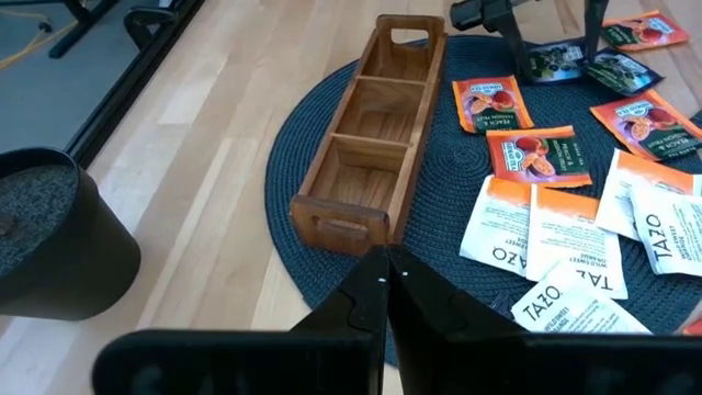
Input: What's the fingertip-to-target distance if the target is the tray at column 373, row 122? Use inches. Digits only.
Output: 9.8
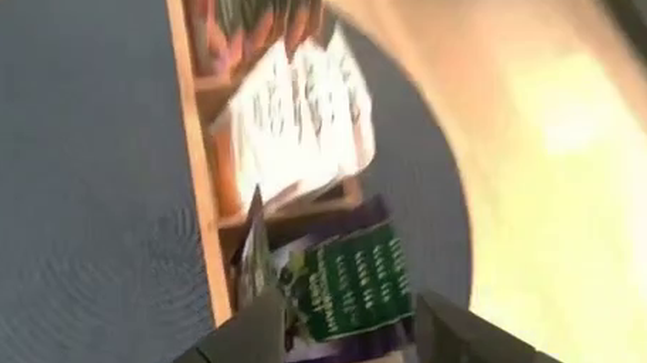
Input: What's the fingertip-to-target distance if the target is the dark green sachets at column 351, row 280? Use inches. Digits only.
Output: 3.5
